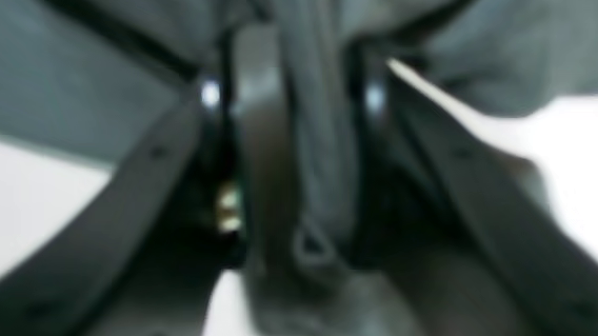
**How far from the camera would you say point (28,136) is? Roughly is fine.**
approx. 18 cm

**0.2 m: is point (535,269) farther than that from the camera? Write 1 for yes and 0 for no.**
0

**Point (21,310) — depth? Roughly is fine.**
approx. 6 cm

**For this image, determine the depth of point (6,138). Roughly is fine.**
approx. 18 cm

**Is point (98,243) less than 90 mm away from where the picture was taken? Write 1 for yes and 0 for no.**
1

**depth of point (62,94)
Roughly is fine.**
approx. 17 cm

